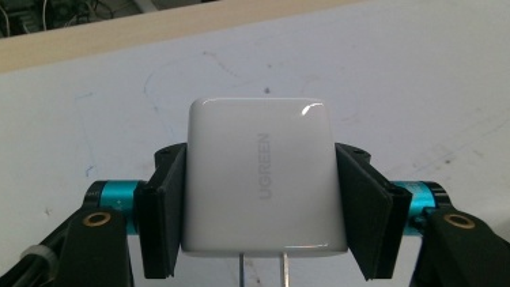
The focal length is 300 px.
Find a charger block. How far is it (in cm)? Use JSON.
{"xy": [263, 211], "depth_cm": 8.9}
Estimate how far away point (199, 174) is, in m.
0.093
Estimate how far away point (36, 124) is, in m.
0.205
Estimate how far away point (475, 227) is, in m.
0.066
